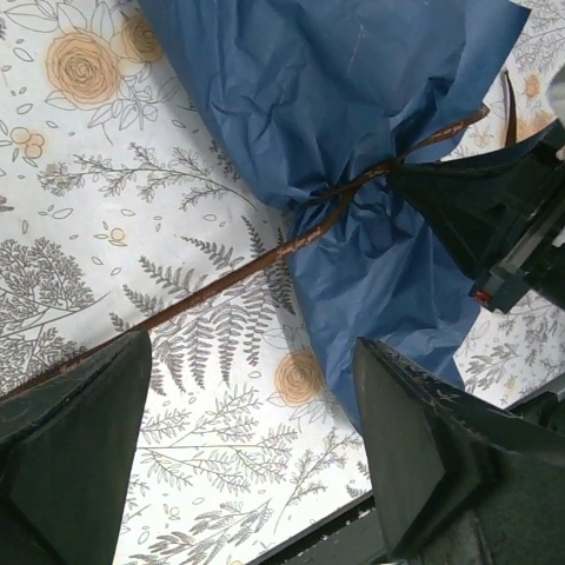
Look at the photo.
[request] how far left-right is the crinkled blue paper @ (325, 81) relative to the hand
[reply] Something like 3.5 centimeters right.
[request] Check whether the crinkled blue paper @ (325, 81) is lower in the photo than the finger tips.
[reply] No.
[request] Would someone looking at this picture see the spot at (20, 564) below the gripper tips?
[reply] Yes.
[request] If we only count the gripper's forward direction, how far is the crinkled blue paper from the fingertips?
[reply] Around 16.7 centimeters to go.
